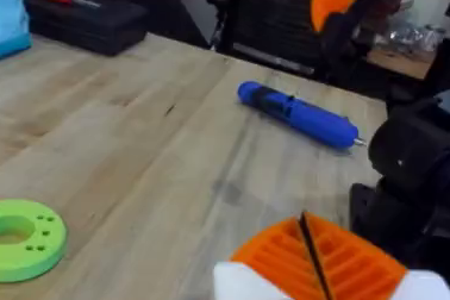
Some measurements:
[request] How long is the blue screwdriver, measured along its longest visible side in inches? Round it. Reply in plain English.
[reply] 8 inches end to end.
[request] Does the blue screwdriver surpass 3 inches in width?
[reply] Nope.
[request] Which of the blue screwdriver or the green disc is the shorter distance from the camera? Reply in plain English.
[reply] Closer: the green disc
